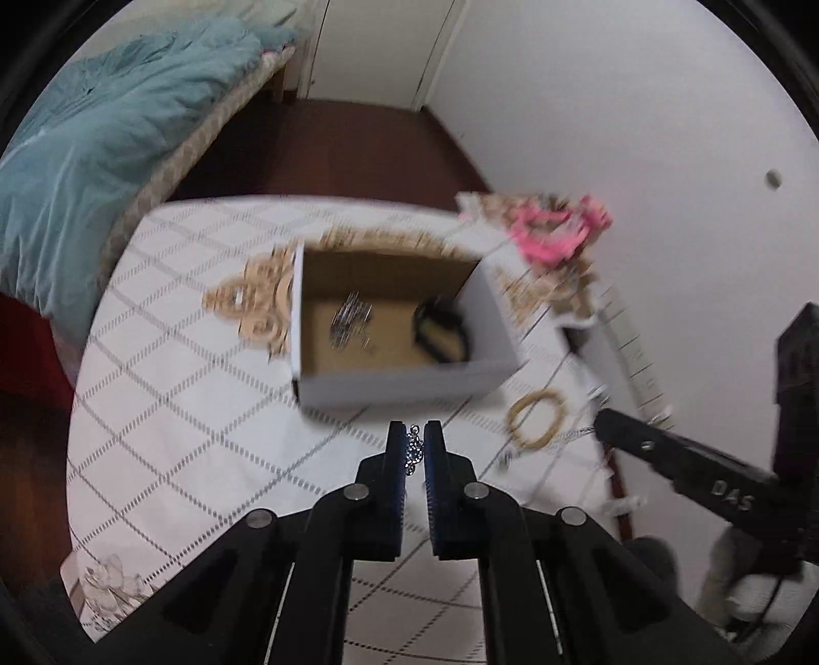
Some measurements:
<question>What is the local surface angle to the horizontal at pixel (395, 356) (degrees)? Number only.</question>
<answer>1</answer>
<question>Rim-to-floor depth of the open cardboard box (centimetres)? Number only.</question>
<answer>6.9</answer>
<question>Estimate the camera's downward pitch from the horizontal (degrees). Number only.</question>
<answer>53</answer>
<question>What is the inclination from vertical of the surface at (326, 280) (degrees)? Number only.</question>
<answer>5</answer>
